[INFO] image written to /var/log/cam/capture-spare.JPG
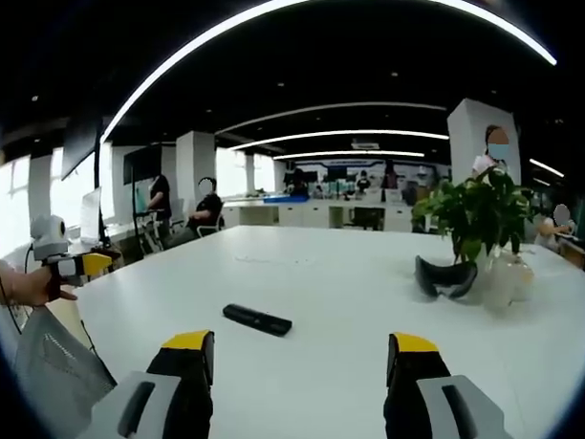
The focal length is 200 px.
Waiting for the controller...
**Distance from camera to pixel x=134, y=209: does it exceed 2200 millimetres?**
No.

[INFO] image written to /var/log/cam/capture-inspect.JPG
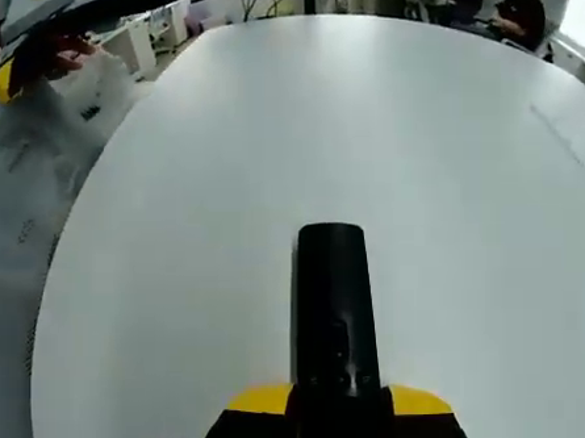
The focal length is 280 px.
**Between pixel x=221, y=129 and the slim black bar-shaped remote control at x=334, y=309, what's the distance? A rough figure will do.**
About 200 millimetres.

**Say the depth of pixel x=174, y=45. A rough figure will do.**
About 2881 millimetres.

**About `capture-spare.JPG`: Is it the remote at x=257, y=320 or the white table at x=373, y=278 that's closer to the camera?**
The remote.

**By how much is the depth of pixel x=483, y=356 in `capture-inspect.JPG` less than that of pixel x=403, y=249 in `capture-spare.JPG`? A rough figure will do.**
622 millimetres.

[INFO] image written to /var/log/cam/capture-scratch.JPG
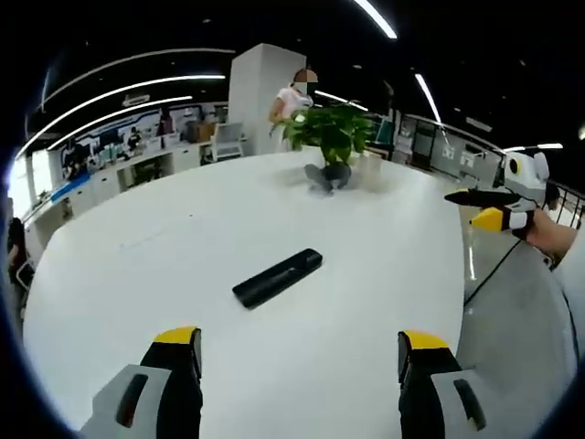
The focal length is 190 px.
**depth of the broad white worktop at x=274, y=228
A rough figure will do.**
About 403 millimetres.

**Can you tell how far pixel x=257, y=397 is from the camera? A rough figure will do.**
About 139 millimetres.

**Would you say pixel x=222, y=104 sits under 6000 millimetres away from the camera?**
Yes.

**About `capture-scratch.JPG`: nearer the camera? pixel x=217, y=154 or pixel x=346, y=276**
Pixel x=346, y=276.

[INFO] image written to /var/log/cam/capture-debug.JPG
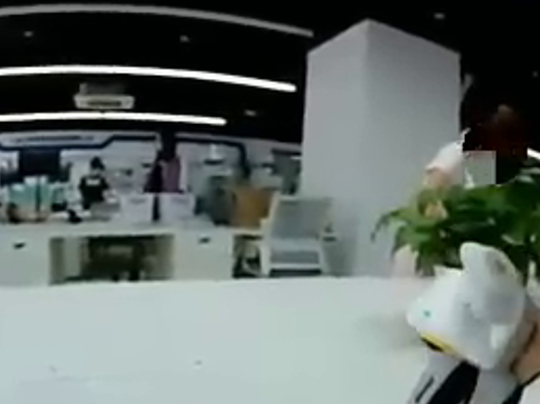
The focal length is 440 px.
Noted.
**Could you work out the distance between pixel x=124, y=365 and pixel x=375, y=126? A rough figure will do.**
About 2768 millimetres.

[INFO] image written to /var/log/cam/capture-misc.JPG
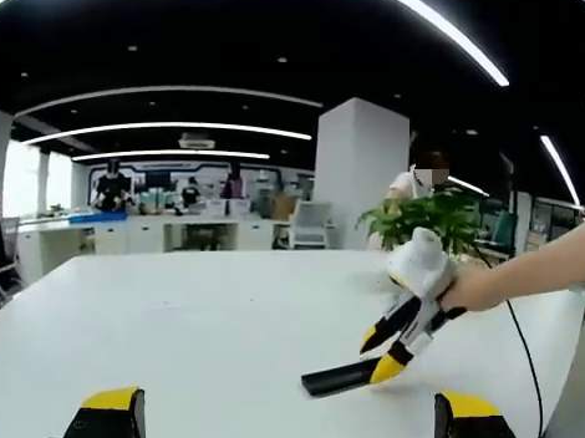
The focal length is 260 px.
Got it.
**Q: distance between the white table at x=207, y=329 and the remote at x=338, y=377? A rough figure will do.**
About 256 millimetres.

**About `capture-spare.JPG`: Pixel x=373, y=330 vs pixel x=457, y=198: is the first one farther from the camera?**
No.

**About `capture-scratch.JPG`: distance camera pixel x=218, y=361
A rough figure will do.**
About 166 millimetres.

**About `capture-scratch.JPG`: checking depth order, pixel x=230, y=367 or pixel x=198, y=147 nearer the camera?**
Pixel x=230, y=367.

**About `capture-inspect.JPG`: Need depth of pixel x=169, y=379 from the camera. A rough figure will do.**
About 121 millimetres.

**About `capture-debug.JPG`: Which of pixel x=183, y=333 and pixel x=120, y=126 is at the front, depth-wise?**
Pixel x=183, y=333.

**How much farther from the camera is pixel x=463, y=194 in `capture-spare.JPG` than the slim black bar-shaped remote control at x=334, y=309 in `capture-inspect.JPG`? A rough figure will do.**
248 millimetres.

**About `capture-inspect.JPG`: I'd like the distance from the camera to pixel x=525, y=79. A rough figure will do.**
About 339 millimetres.

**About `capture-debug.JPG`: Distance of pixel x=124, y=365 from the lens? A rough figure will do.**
About 552 millimetres.

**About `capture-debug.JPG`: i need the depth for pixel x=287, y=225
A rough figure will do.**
About 2786 millimetres.

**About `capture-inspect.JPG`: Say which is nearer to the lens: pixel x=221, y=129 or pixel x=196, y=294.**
Pixel x=196, y=294.

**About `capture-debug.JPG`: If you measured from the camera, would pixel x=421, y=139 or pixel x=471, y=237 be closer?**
Pixel x=471, y=237.

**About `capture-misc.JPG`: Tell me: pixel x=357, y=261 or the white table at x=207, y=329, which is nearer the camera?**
The white table at x=207, y=329.

